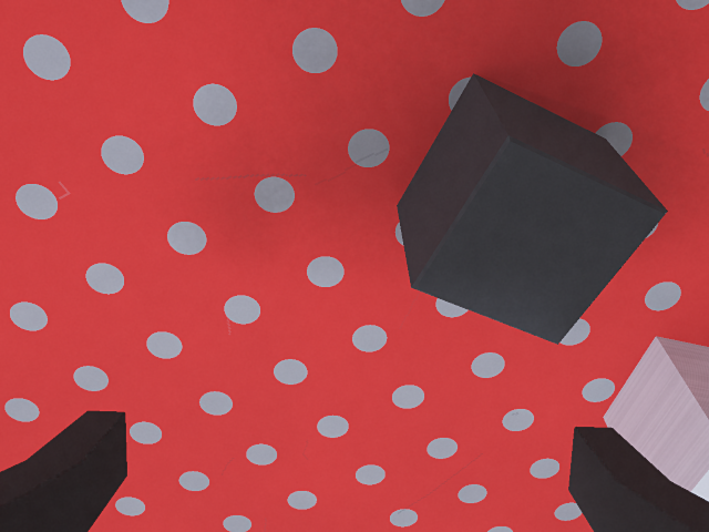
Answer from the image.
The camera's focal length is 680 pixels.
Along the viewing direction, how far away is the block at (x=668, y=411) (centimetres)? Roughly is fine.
around 26 cm

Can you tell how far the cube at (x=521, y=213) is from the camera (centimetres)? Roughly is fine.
around 18 cm

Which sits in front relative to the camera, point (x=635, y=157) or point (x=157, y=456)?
point (x=635, y=157)

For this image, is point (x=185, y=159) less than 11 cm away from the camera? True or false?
false

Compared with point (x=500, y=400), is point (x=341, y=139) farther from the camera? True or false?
false

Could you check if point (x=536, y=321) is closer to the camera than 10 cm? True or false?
false

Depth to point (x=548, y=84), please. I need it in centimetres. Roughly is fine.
around 22 cm

